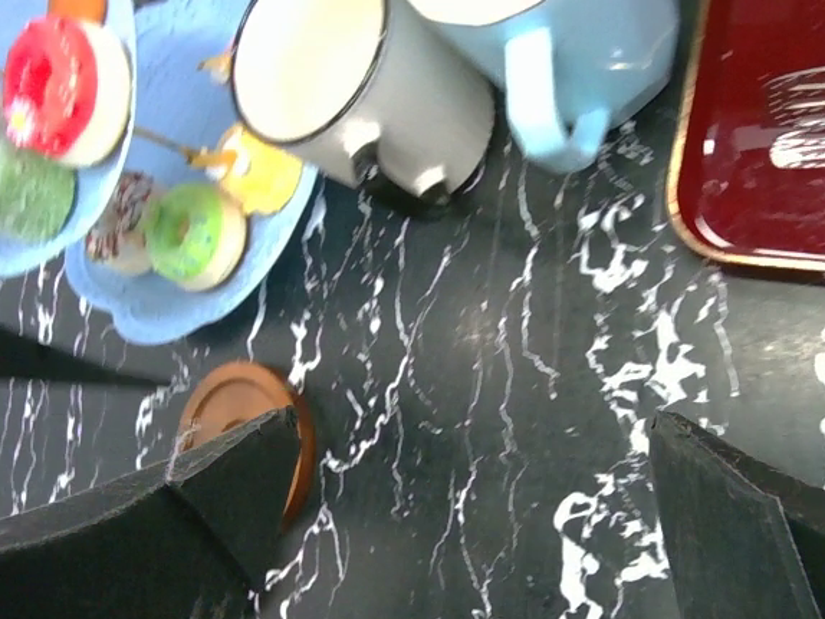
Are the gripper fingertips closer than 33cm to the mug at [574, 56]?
Yes.

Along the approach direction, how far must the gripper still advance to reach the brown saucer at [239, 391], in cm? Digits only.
14.4

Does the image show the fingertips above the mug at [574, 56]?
No.

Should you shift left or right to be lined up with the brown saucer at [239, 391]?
left

